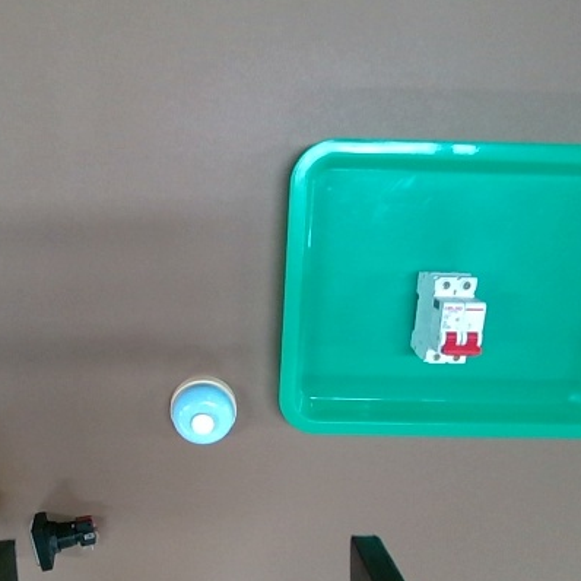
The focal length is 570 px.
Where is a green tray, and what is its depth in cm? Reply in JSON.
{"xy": [562, 229], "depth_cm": 50.5}
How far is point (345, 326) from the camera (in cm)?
53.3
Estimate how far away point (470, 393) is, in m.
0.550
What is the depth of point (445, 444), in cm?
56.8
